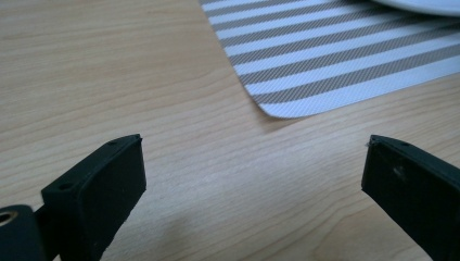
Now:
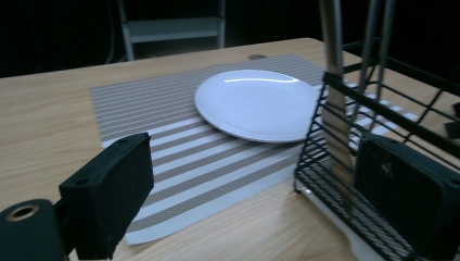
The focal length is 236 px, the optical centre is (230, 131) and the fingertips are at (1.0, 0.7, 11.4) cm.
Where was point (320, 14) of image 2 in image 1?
out of view
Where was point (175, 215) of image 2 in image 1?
[322, 92]
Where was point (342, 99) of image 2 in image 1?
out of view
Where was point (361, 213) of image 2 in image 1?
out of view
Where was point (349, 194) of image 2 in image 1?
out of view
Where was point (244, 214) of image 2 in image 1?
[413, 104]
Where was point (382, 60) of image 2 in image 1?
out of view
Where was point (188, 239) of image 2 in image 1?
[340, 123]
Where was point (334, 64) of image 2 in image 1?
out of view
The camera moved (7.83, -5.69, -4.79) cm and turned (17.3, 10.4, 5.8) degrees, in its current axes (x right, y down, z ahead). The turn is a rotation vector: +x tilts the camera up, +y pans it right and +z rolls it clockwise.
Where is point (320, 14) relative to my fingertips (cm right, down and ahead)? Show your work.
In image 1: out of view, so can't triangulate
Depth ≈ 15.4 cm
Right of the camera = (x - centre x) · depth / focal length = (320 - 230) · 15.4 / 236 = 5.9 cm
Down from the camera = (y - centre y) · depth / focal length = (14 - 131) · 15.4 / 236 = -7.6 cm
From the fingertips = (right, down, depth) - fingertips = (5.9, -7.6, 15.4) - (1.0, 0.7, 11.4) = (4.9, -8.3, 4.0) cm
Between the fingers? no
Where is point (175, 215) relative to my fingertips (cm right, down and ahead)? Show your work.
In image 1: (322, 92)
Lens distortion: small
Corrected for the turn = (322, 92) rotated by (-17.3, -10.4, -5.8) degrees = (274, 158)
Parallax in x = 274 - 175 = 99 px
Pixels from centre = 274 - 230 = 44 px
Depth = (focal length · move right - pixels from centre · move ahead) / parallax = (236 · 7.83 - 44 · (-4.79)) / 99 = (1847.88 - (-210.76)) / 99 = 2058.64 / 99 = 20.8 cm
Right of the camera = (x - centre x) · depth / focal length = (175 - 230) · 20.8 / 236 = -4.8 cm
Down from the camera = (y - centre y) · depth / focal length = (215 - 131) · 20.8 / 236 = 7.4 cm
From the fingertips = (right, down, depth) - fingertips = (-4.8, 7.4, 20.8) - (1.0, 0.7, 11.4) = (-5.8, 6.7, 9.4) cm
Between the fingers? no
